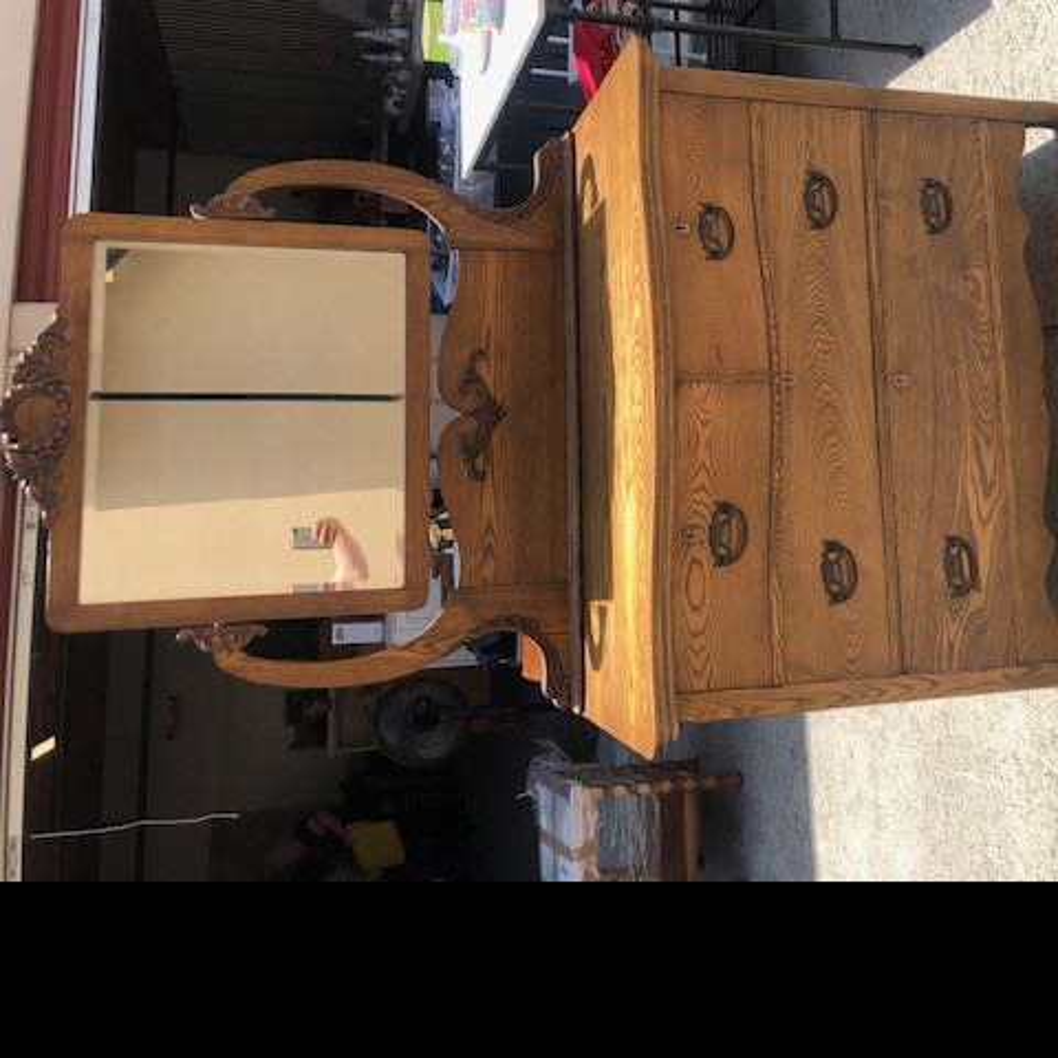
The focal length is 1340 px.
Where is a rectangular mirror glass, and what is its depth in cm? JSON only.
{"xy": [245, 426], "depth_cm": 209.1}
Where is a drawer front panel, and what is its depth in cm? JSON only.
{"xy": [827, 397], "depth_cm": 215.3}
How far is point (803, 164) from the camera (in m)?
2.188
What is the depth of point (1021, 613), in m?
2.225
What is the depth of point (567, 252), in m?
2.251
